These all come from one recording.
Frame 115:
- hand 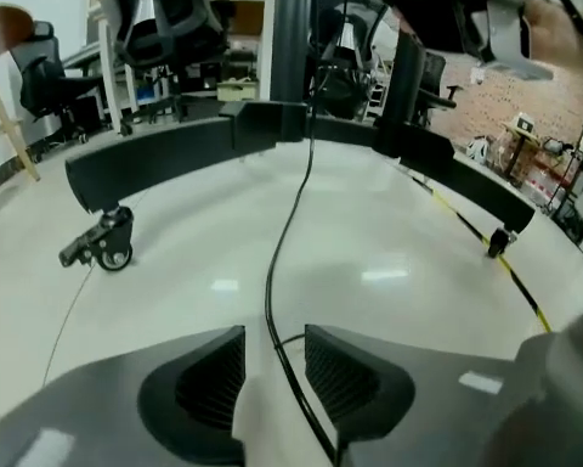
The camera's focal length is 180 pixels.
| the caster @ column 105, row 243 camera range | 13 centimeters |
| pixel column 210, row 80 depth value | 156 centimeters |
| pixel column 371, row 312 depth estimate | 17 centimeters |
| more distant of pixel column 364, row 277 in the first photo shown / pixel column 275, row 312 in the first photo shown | pixel column 364, row 277 in the first photo shown |
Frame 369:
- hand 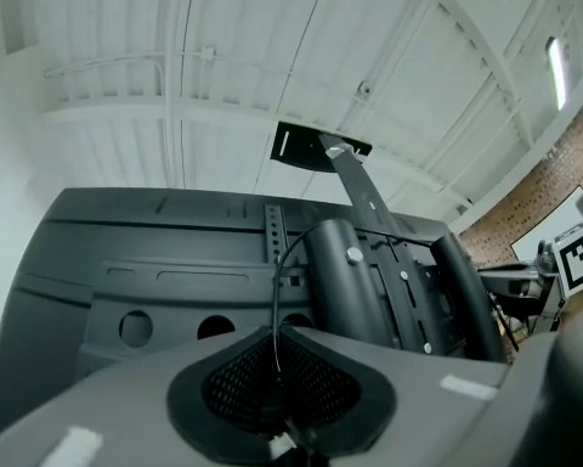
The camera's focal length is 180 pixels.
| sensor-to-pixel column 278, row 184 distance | 189 centimeters |
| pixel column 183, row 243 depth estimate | 24 centimeters |
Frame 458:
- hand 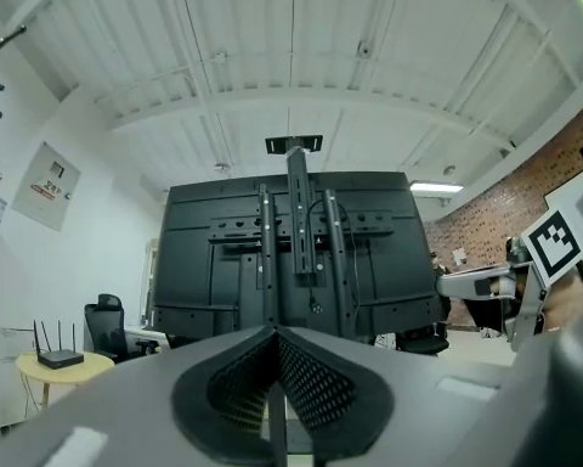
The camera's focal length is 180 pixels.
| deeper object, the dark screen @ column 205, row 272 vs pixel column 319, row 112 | pixel column 319, row 112 |
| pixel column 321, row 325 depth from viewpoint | 53 centimeters |
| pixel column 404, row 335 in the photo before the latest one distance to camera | 16 centimeters |
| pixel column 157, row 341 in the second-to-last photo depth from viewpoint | 10 centimeters |
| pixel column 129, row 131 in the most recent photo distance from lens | 132 centimeters |
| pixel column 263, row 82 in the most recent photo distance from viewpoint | 135 centimeters |
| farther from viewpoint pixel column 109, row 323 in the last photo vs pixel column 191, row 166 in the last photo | pixel column 191, row 166 in the last photo |
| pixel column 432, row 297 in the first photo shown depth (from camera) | 18 centimeters |
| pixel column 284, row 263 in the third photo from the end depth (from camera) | 20 centimeters |
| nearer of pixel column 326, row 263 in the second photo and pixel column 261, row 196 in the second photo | pixel column 326, row 263 in the second photo |
